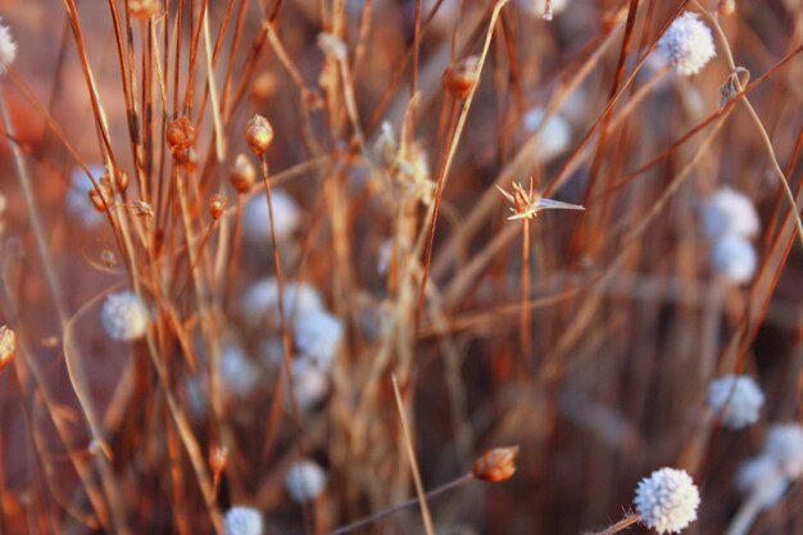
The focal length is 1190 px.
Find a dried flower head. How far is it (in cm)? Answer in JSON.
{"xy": [532, 203], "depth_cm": 18.5}
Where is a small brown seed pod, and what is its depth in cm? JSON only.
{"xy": [495, 465], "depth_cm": 19.0}
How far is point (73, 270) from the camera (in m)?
0.279
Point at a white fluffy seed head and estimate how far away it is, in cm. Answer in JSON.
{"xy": [688, 44], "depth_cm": 20.3}
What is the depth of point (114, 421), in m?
0.268
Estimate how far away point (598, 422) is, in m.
0.285
